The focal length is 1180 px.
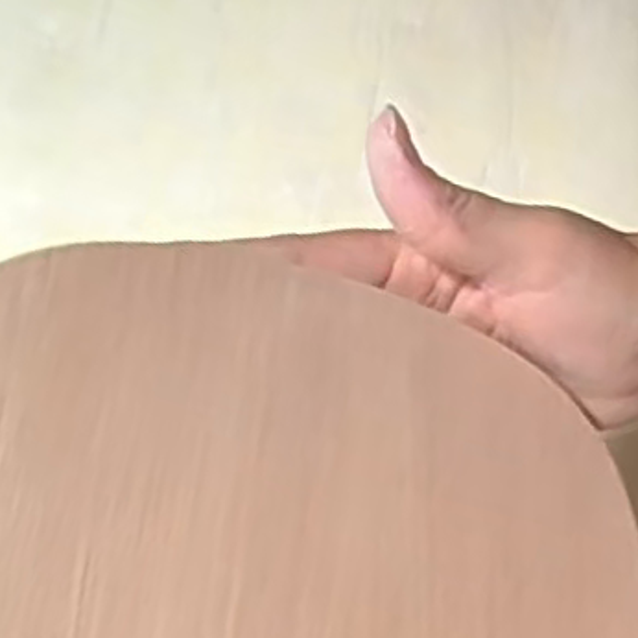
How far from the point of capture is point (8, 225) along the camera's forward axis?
54.1 centimetres

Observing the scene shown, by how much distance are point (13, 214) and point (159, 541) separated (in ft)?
1.109

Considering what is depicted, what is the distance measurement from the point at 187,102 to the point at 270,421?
316 mm

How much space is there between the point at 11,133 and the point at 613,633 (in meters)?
0.377

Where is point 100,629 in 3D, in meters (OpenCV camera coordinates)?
(-0.040, 0.057, 0.221)

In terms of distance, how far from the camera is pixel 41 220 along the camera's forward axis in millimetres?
538

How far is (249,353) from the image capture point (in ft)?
0.828

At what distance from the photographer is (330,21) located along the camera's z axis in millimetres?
544

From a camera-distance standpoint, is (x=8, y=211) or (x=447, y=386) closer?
(x=447, y=386)

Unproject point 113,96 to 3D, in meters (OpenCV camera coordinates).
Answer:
(-0.093, -0.101, 0.550)

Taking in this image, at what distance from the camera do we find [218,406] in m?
0.247

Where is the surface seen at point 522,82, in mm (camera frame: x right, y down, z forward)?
(91, -105, 521)

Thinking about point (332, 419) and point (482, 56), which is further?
point (482, 56)

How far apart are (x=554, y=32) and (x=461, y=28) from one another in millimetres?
42

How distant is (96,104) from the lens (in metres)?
0.551

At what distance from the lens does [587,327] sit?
11.43 inches

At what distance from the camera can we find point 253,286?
0.254m

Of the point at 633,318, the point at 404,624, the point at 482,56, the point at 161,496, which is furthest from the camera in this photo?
the point at 482,56

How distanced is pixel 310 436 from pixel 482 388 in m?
0.052

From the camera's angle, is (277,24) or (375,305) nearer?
(375,305)

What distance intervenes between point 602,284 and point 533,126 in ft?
0.780

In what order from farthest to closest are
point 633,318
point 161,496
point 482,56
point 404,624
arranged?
point 482,56
point 633,318
point 404,624
point 161,496

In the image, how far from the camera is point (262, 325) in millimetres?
254
